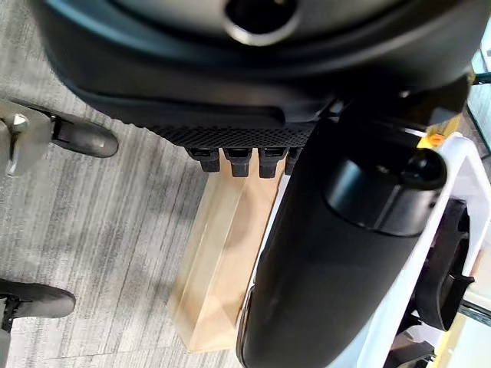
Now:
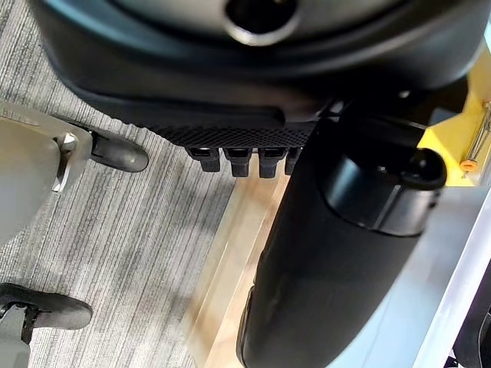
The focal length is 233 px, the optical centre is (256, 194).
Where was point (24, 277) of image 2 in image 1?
[1, 269]
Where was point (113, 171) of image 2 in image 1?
[82, 157]
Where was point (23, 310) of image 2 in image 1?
[3, 300]
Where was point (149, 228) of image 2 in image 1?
[126, 214]
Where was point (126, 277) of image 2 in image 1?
[106, 264]
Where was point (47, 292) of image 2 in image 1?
[26, 282]
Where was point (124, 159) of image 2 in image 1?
[92, 143]
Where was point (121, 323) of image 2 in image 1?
[106, 309]
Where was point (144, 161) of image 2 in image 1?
[114, 145]
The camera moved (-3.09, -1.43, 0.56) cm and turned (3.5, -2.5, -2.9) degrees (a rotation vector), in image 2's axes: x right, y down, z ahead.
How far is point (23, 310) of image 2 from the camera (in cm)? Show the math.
Match in image 1: (3, 300)
Lens distortion: too large to triangulate
Depth by eye ≈ 43.5 cm
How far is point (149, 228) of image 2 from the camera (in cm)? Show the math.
Match in image 1: (126, 214)
Lens distortion: small
With the camera's turn undone = (126, 214) rotated by (-3.5, 2.5, 2.9) degrees = (137, 222)
Disparity in x = 137 − 149 = -12 px
Pixels from centre = 137 − 256 = -119 px
Depth = (focal length × move right − pixels from centre × move ahead) / disparity = (233 × (-3.09) − (-119) × 0.56) / (-12) = (-719.97 − (-66.64)) / (-12) = -653.33 / (-12) = 54.4 cm
